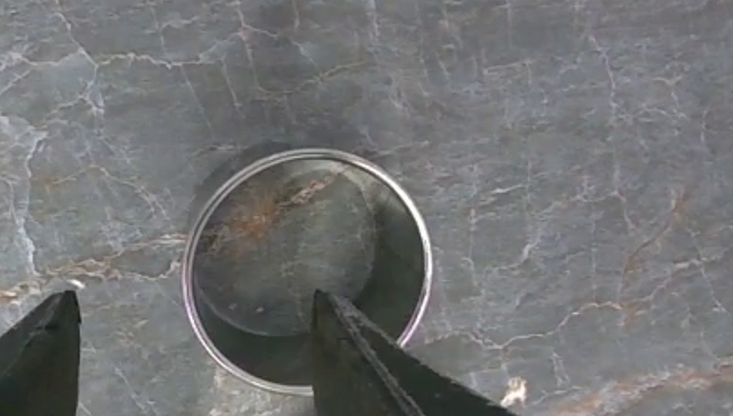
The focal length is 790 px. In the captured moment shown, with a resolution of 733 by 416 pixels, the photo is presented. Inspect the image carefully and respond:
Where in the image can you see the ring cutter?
(309,269)

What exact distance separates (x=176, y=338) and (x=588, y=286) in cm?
12.2

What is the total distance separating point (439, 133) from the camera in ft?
0.750

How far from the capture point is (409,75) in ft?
0.733

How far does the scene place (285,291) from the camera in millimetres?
224

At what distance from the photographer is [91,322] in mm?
210

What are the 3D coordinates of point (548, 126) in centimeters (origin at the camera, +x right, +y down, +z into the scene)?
(5.0, -2.3, 23.7)

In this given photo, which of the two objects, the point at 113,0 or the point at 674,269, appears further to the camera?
the point at 674,269

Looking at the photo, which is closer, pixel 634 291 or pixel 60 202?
pixel 60 202

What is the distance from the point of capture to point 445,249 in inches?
9.24

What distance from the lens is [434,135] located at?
22.8 centimetres

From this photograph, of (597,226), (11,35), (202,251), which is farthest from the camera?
(597,226)

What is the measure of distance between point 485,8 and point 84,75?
0.111 metres

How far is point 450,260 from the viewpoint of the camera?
23.6 centimetres

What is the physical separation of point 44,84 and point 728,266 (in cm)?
20.7

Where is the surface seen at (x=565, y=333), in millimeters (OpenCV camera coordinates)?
(57, 37, 249)

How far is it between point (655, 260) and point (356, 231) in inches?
3.58

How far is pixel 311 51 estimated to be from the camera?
0.705ft
